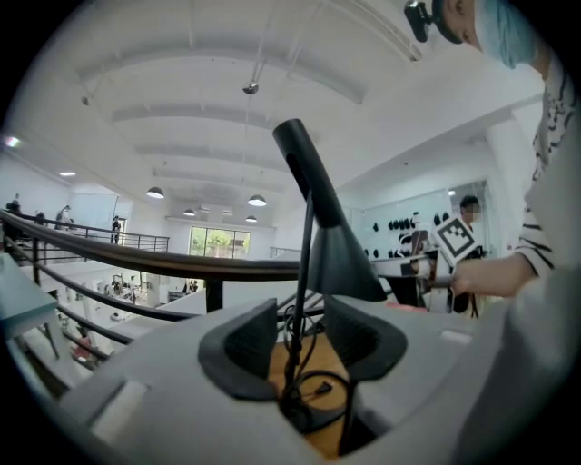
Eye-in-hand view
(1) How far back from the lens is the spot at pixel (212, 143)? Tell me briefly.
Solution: The distance between the lens and the spot at pixel (212, 143) is 135.5in.
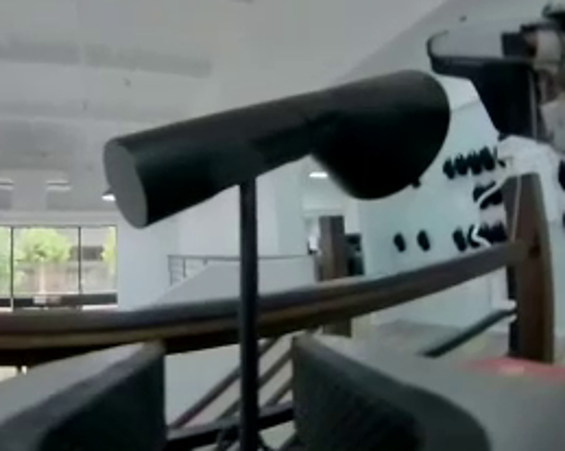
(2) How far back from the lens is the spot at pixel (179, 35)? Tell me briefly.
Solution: The distance between the lens and the spot at pixel (179, 35) is 152.3in.
